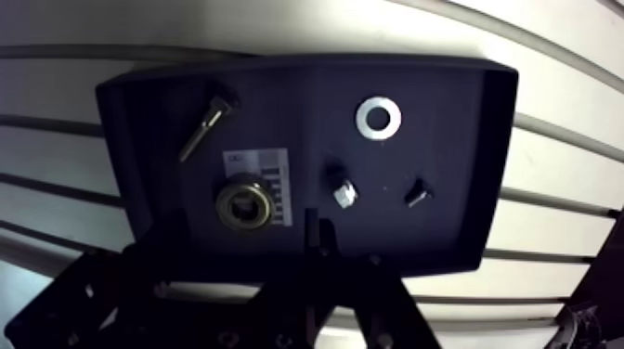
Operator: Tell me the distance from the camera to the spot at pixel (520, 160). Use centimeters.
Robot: 20.1cm.
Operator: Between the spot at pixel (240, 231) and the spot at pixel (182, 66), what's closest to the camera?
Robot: The spot at pixel (182, 66).
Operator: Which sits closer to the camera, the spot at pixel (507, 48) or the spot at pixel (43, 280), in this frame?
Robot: The spot at pixel (507, 48).
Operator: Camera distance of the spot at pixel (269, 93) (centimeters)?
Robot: 17.8cm.
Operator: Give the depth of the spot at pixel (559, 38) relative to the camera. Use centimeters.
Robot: 16.2cm.
